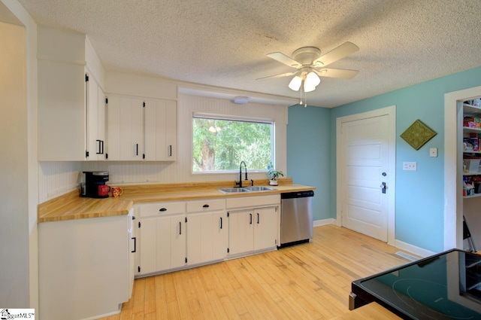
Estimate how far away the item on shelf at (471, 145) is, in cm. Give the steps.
Opposite edges: (463, 144), (480, 144)
Actual span ≈ 25.1 cm
Span in pixels = 480 - 463 = 17 px
Focal length ≈ 210 px
Depth = focal length · actual span / span in pixels = 210 · 25.1 / 17 = 310.1 cm
